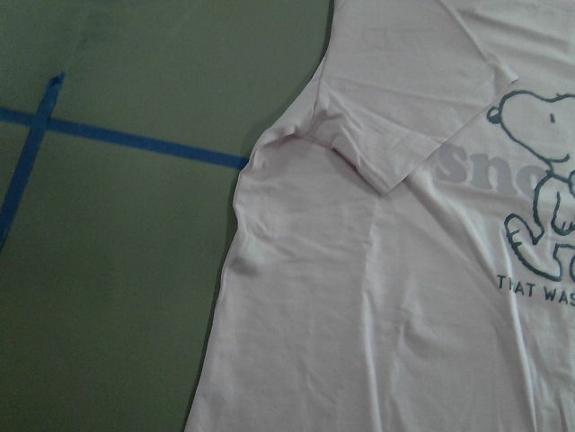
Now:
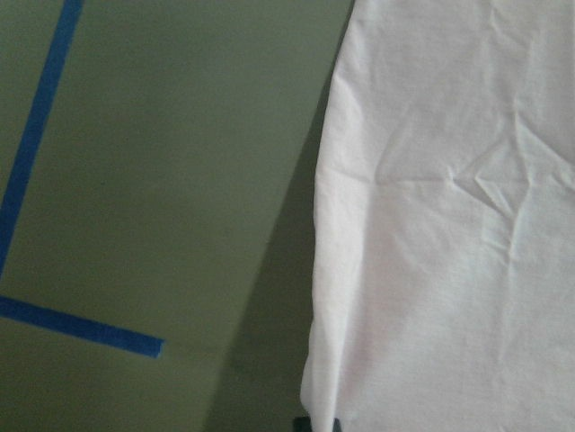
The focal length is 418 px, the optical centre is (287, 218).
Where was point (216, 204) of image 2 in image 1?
out of view
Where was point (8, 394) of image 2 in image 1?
out of view
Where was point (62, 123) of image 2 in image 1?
out of view
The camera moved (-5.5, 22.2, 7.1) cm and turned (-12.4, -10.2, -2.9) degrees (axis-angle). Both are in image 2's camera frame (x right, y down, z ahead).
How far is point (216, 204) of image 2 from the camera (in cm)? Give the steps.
Same point in image 1: out of view, so can't triangulate
Estimated depth ≈ 21.0 cm
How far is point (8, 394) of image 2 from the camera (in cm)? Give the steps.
Same point in image 1: out of view, so can't triangulate
Estimated depth ≈ 20.6 cm
